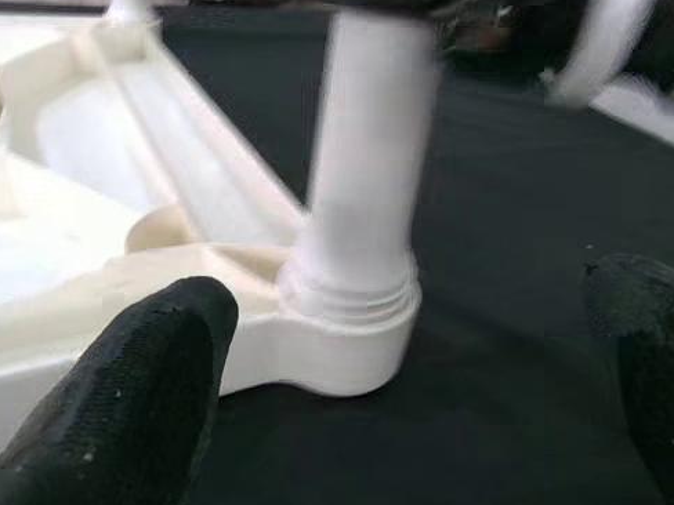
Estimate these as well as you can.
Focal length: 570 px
How far into the scene is pixel (213, 395), counting from the camera? Report lengths in inches. Use a full sentence. Pixel (213, 395) lies at roughly 3.6 inches from the camera.
Find a corner socket. Give the pixel, then the depth in inches. Not visible? Then just say 'none'. (341, 308), 8.4 inches
Pixel (271, 366) nearer to the lens than pixel (136, 374)? No
